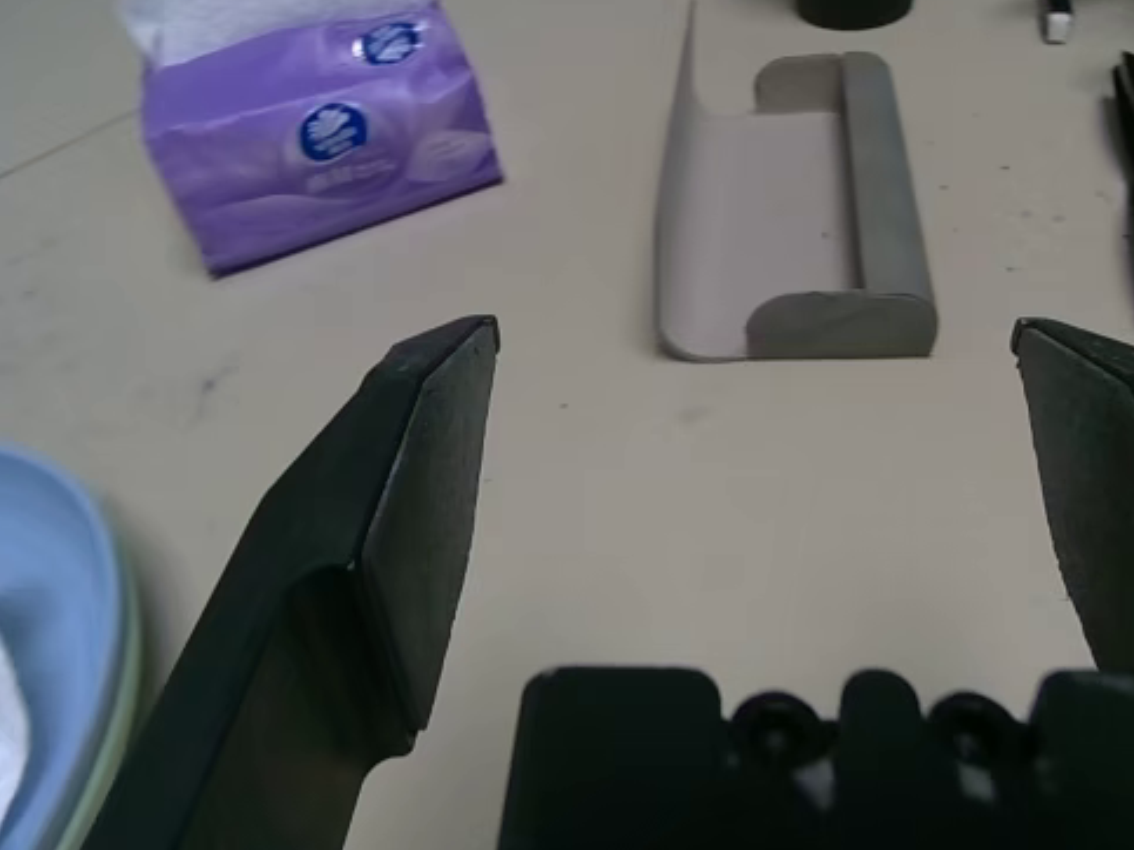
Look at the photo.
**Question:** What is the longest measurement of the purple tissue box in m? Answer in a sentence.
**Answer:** In the real world, the longest dimension of the purple tissue box is about 0.112 m.

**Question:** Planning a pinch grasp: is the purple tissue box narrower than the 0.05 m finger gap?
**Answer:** No.

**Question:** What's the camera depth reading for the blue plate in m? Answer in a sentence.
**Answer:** Seen from the camera, the blue plate lies at a depth of 0.217 m.

